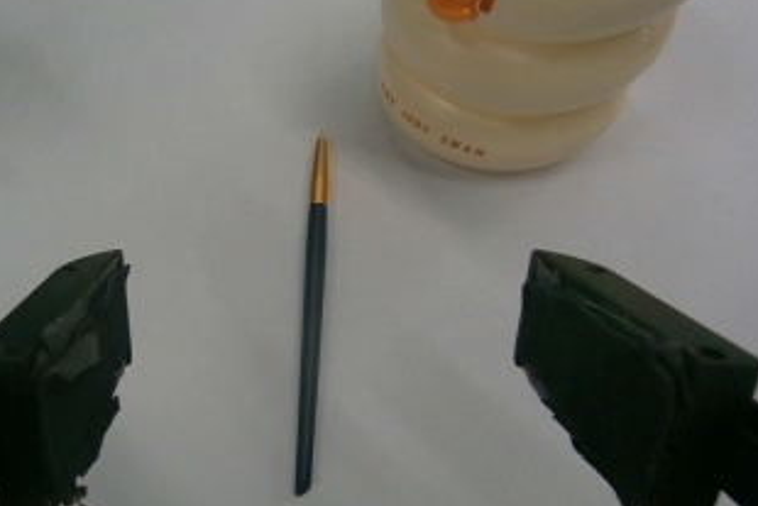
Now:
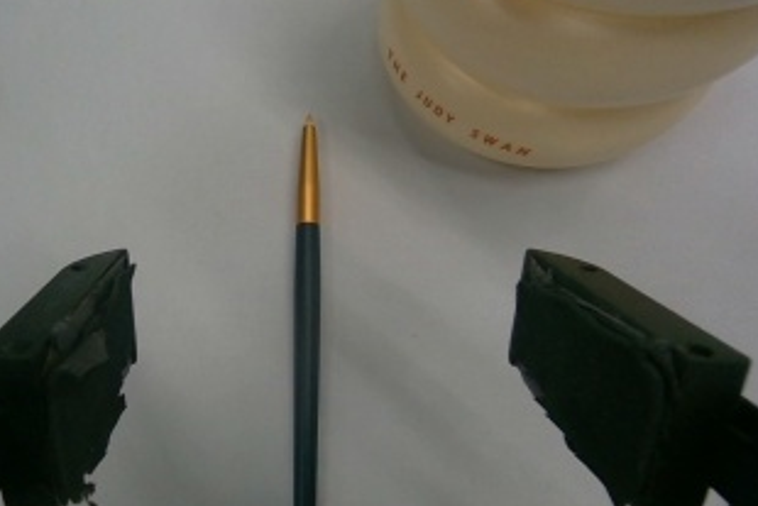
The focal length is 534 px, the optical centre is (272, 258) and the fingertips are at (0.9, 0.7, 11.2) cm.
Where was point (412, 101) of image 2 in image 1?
[399, 119]
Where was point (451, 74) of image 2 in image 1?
[421, 94]
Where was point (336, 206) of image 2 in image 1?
[341, 199]
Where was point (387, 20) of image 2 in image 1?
[381, 62]
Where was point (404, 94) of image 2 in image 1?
[393, 114]
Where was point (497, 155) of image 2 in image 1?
[464, 159]
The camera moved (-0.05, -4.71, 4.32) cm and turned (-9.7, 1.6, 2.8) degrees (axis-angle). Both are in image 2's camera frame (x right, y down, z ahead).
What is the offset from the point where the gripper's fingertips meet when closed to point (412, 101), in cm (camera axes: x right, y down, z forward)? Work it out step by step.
In image 1: (399, 119)
Lens distortion: small
Corrected for the turn = (399, 119) rotated by (9.7, -1.6, -2.8) degrees = (381, 12)
Disparity in y = 12 - 101 = -89 px
Pixels from centre = 12 - 258 = -246 px
Depth = (focal length · move down - pixels from centre · move ahead) / disparity = (534 · (-4.71) - (-246) · 4.32) / (-89) = (-2515.14 - (-1062.72)) / (-89) = -1452.42 / (-89) = 16.3 cm
Right of the camera = (x - centre x) · depth / focal length = (412 - 272) · 16.3 / 534 = 4.3 cm
Down from the camera = (y - centre y) · depth / focal length = (101 - 258) · 16.3 / 534 = -4.8 cm
From the fingertips = (right, down, depth) - fingertips = (4.3, -4.8, 16.3) - (0.9, 0.7, 11.2) = (3.4, -5.5, 5.1) cm
Would closing now pinch that exact spot? no
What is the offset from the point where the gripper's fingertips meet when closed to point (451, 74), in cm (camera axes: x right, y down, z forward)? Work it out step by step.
In image 1: (421, 94)
Lens distortion: small
Corrected for the turn = (421, 94) rotated by (9.7, -1.6, -2.8) degrees = (404, -17)
Disparity in y = -17 - 74 = -91 px
Pixels from centre = -17 - 258 = -275 px
Depth = (focal length · move down - pixels from centre · move ahead) / disparity = (534 · (-4.71) - (-275) · 4.32) / (-91) = (-2515.14 - (-1188)) / (-91) = -1327.14 / (-91) = 14.6 cm
Right of the camera = (x - centre x) · depth / focal length = (451 - 272) · 14.6 / 534 = 4.9 cm
Down from the camera = (y - centre y) · depth / focal length = (74 - 258) · 14.6 / 534 = -5.0 cm
From the fingertips = (right, down, depth) - fingertips = (4.9, -5.0, 14.6) - (0.9, 0.7, 11.2) = (4.0, -5.7, 3.4) cm
Would closing now pinch that exact spot? no
